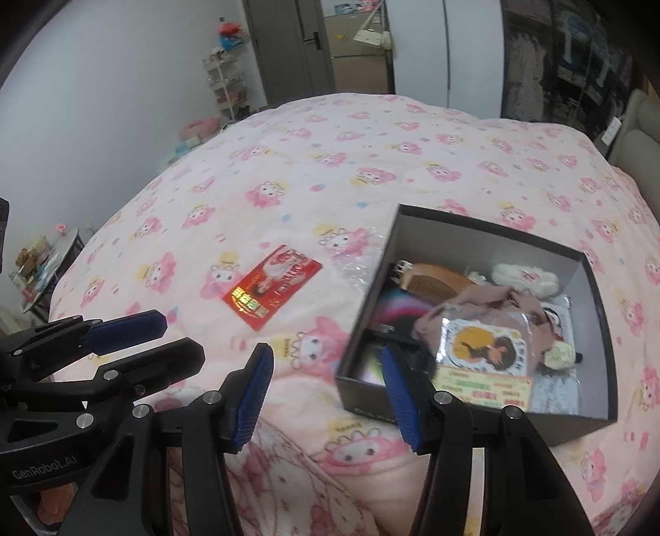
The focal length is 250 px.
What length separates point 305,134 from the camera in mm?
701

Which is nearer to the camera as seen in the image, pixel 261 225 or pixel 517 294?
pixel 517 294

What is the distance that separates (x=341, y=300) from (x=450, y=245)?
6.65 inches

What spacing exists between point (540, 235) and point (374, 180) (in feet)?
1.202

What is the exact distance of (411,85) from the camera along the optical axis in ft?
4.319

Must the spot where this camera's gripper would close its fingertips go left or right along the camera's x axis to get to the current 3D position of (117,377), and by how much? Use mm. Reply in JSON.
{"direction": "left", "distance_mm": 79}

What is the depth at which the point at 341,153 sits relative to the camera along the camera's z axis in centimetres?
61.8

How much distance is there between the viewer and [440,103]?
1.319 meters

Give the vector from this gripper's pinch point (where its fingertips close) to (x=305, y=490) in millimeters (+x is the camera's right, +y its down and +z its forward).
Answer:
(-17, 124, 19)

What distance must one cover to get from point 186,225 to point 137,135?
1783 mm

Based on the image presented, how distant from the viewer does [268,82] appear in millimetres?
2112

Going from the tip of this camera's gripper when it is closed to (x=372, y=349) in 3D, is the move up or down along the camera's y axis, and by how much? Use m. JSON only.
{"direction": "down", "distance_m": 0.033}

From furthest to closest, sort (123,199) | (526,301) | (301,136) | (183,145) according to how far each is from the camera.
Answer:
(183,145), (123,199), (301,136), (526,301)

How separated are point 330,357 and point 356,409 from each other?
0.075 metres

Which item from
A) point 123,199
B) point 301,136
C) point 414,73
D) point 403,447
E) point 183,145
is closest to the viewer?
point 403,447

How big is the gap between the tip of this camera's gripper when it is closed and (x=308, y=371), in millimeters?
165

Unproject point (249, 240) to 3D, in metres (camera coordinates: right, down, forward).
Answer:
(-0.138, -0.076, 0.438)

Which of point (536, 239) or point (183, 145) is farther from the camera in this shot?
point (183, 145)

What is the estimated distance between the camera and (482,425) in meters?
0.061

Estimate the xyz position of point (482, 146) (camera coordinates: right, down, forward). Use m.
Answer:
(0.474, -0.415, 0.587)

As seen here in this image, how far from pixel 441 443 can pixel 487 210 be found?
0.501 metres

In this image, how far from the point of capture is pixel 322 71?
1.840 metres

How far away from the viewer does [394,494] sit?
173 mm

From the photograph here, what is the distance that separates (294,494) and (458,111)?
4.058 ft

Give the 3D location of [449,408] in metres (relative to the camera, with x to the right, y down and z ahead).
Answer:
(0.040, 0.041, 0.068)

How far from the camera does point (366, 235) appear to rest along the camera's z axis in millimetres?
410

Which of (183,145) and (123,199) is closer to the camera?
(123,199)
